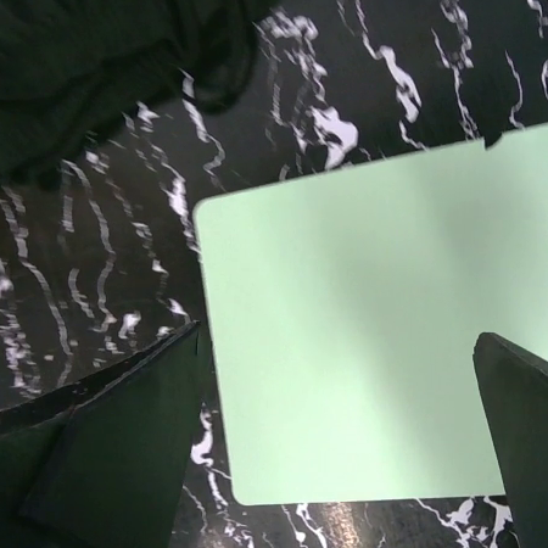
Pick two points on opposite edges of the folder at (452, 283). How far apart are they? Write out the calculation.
Actual span ≈ 21.8 cm
Edges: (427, 151), (494, 493)
Apparent span = √((494 − 427)² + (493 − 151)²) = 349 px
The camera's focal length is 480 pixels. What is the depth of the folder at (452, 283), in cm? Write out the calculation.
Distance from the camera = focal length × actual span ÷ apparent span = 480 × 21.8 ÷ 349 = 30.0 cm
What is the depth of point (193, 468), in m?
0.344
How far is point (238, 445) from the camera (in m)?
0.336
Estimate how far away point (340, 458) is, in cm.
31.8
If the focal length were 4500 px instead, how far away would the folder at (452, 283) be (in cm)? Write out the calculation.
Distance from the camera = focal length × actual span ÷ apparent span = 4500 × 21.8 ÷ 349 = 281.1 cm
